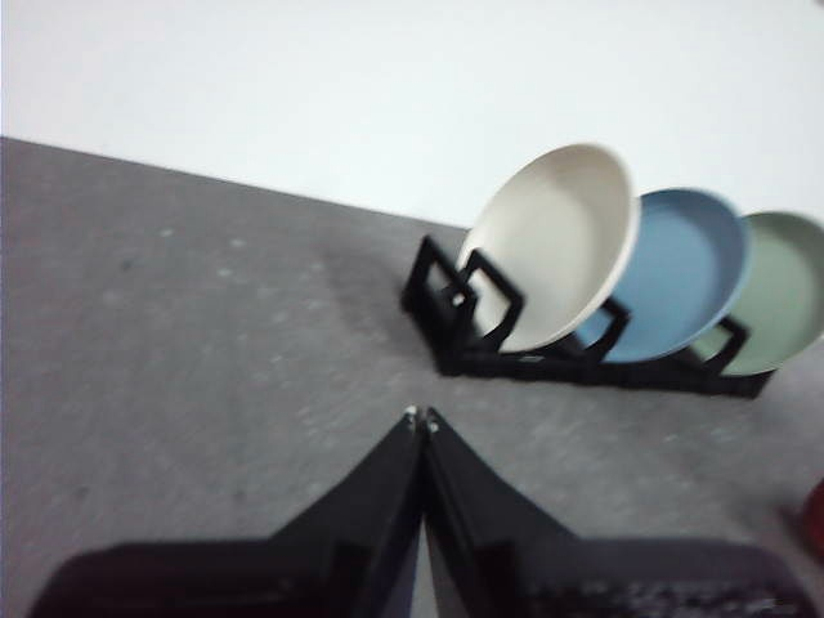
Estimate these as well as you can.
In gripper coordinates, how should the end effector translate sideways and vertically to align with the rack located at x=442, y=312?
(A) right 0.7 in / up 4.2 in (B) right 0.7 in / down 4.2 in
B
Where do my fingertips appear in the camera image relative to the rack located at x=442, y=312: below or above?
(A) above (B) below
B
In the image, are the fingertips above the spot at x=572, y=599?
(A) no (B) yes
B
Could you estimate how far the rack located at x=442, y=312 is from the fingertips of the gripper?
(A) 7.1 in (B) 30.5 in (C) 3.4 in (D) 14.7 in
D
